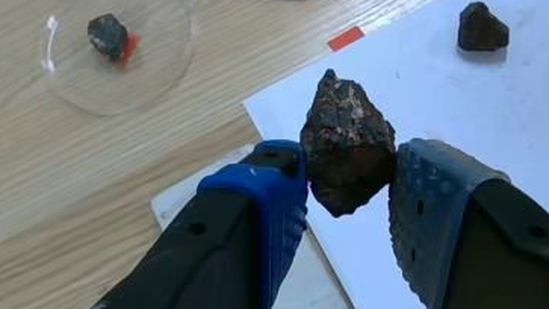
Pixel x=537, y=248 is 7.8 in above the tabletop.
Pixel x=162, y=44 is 0.0 in above the tabletop.
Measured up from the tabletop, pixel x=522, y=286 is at 7.6 in.
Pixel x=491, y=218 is 7.5 in above the tabletop.
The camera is 11.5 in above the tabletop.
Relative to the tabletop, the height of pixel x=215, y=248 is 7.9 in.
